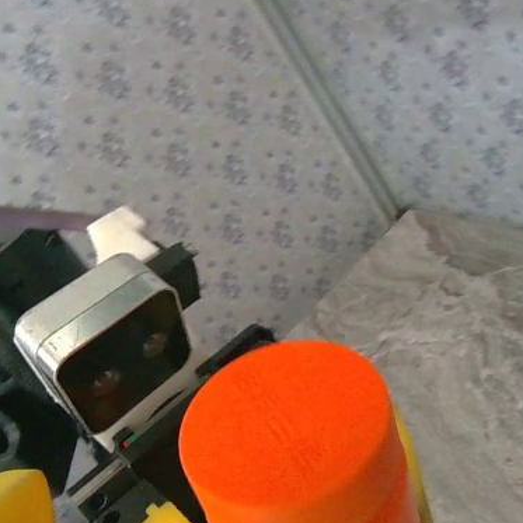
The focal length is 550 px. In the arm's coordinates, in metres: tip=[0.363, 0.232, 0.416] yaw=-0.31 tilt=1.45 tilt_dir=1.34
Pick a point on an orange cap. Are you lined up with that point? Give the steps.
Orange cap: pixel (255, 459)
Going straight down, the gripper lands at: (308, 504)
Offset right in the image ≈ -0.009 m
Offset up in the image ≈ 0.013 m
Image right, in the arm's axes = (cos(yaw), sin(yaw)) = (cos(-0.31), sin(-0.31)) = (0.952, -0.305)
Image up, in the arm's axes = (-sin(yaw), cos(yaw)) = (0.305, 0.952)
Move = offset right × image right + offset up × image up = -0.009 × (0.952, -0.305) + 0.013 × (0.305, 0.952) = (-0.005, 0.015) m
Target = tip + move = (0.363, 0.232) + (-0.005, 0.015) = (0.358, 0.247) m
Distance to move = √((-0.005)² + 0.015²) = 0.016 m
Lined up (within 0.02 m)? 0.016 < 0.02, so yes
